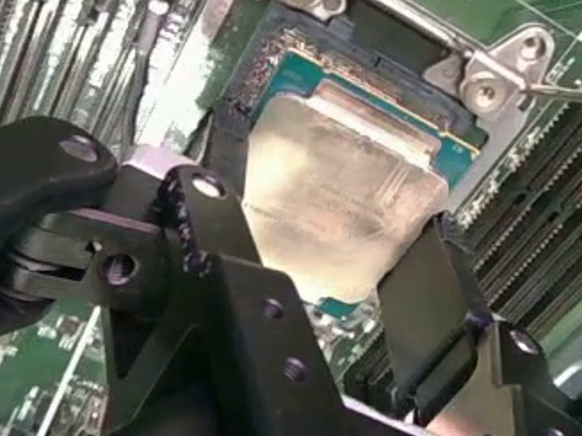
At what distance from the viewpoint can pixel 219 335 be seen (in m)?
0.08

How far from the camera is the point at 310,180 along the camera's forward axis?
0.14m

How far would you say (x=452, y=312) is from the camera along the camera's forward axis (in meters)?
0.13

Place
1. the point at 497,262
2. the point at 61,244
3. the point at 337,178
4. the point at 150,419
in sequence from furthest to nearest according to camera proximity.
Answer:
1. the point at 497,262
2. the point at 337,178
3. the point at 61,244
4. the point at 150,419

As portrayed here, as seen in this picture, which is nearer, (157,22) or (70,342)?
(157,22)

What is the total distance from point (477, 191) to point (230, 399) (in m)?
0.11

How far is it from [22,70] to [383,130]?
3.17 inches

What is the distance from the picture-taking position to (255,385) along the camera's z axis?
73 mm

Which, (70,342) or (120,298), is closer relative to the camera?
(120,298)

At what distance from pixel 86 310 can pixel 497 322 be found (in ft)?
0.38

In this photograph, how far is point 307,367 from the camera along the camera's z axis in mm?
79

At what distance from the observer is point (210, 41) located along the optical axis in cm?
15.3

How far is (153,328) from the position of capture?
10.6 centimetres

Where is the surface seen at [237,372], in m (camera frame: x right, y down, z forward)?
(-0.006, 0.017, 0.075)

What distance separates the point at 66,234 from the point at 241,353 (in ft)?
0.12

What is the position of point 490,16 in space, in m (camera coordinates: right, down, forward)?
(0.042, -0.042, 0.151)

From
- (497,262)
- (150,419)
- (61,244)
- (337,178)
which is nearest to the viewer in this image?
(150,419)

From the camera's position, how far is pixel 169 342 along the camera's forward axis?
0.09 metres

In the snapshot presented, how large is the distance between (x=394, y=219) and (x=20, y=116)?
8.8cm

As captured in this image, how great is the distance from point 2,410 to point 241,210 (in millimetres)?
145

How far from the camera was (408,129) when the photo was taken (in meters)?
0.14

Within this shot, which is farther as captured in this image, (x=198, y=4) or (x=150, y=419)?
(x=198, y=4)

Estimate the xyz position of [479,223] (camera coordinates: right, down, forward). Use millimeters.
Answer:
(47, 1, 176)
